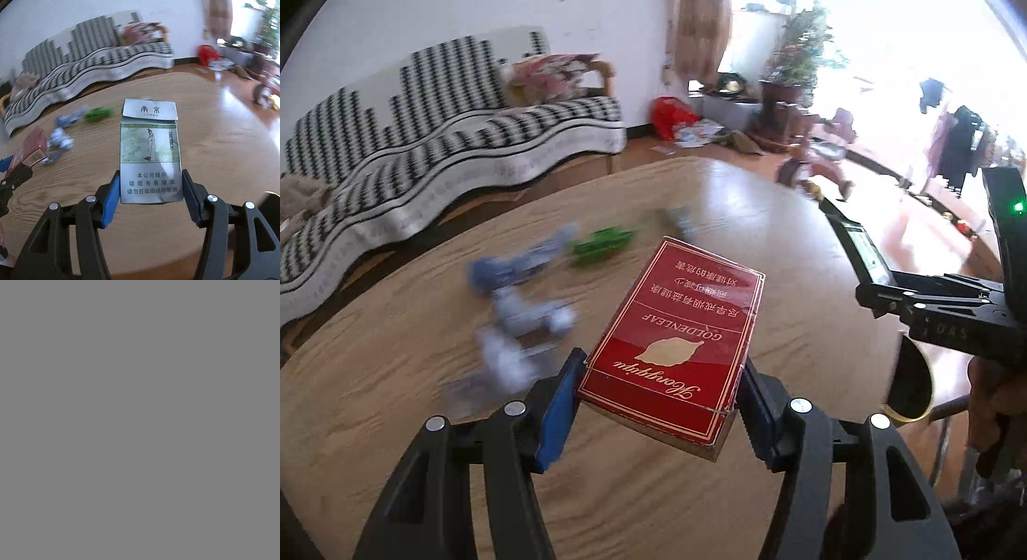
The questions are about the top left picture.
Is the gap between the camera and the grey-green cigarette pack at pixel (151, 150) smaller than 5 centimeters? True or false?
false
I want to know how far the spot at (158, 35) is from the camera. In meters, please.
0.896
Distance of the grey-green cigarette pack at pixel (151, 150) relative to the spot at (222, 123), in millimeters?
240
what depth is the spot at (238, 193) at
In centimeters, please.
15.8
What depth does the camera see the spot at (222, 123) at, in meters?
0.261
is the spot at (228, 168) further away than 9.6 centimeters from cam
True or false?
true
